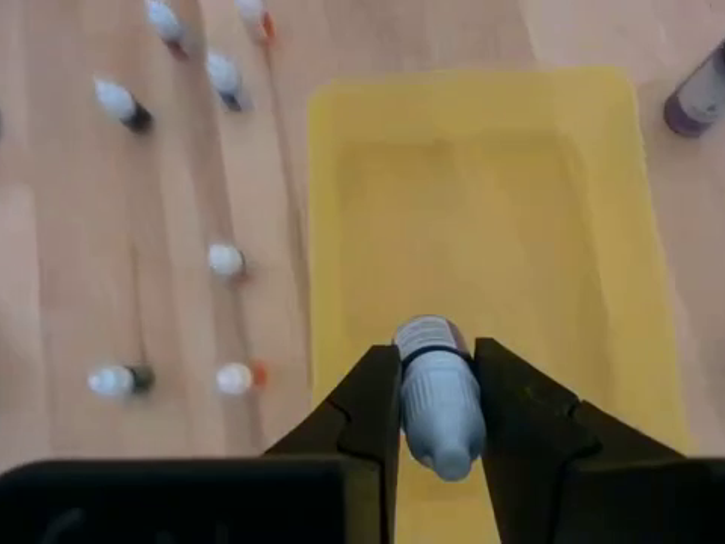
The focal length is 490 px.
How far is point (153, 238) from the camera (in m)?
0.331
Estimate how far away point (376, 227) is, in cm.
32.6
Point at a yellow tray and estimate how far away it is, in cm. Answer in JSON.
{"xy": [476, 212], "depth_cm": 32.4}
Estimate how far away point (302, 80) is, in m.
0.347
